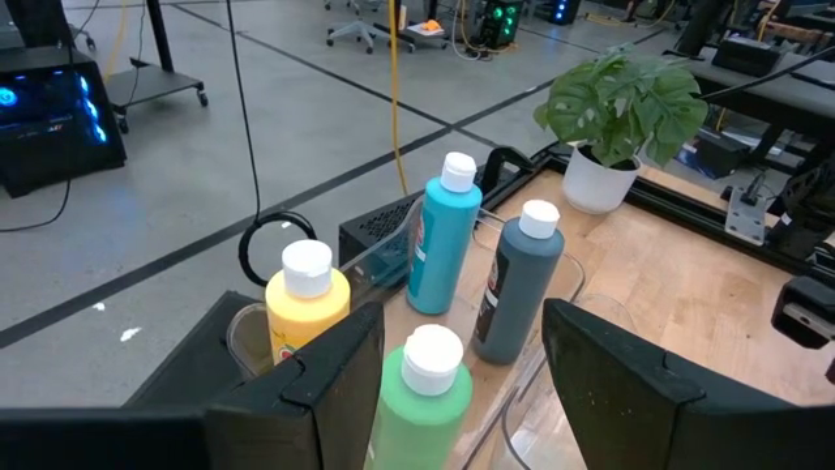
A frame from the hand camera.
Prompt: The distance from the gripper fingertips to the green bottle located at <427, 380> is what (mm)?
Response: 96 mm

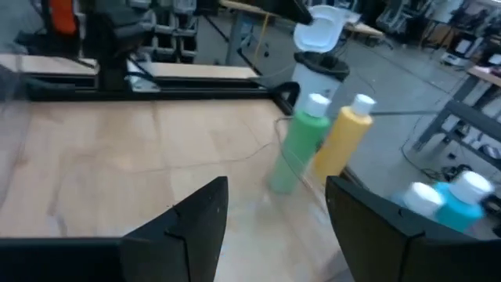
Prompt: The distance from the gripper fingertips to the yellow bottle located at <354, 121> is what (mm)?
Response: 305 mm

